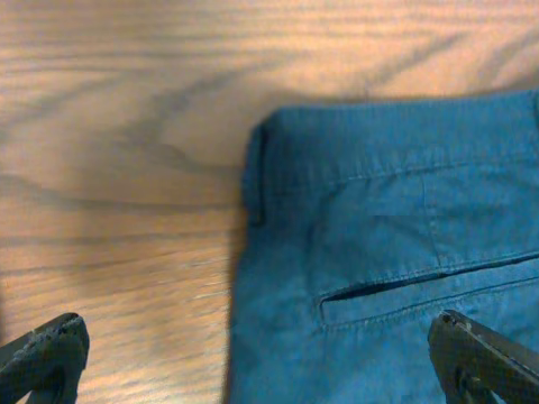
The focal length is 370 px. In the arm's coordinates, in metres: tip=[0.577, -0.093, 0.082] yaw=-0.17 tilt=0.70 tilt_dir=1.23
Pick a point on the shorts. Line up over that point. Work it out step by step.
Shorts: pixel (430, 203)
Spot straight below the gripper: (232, 310)
Offset right in the image ≈ 0.109 m
Offset up in the image ≈ 0.057 m
Image right, in the arm's axes = (cos(yaw), sin(yaw)) = (cos(-0.17), sin(-0.17)) = (0.986, -0.169)
Image up, in the arm's axes = (-sin(yaw), cos(yaw)) = (0.169, 0.986)
Move = offset right · image right + offset up · image up = 0.109 · (0.986, -0.169) + 0.057 · (0.169, 0.986) = (0.117, 0.038) m
Goal = tip + move = (0.577, -0.093) + (0.117, 0.038) = (0.694, -0.055) m
Distance to move = √(0.117² + 0.038²) = 0.123 m
Lined up before moving (within 0.02 m)? 0.123 ≥ 0.02, so no
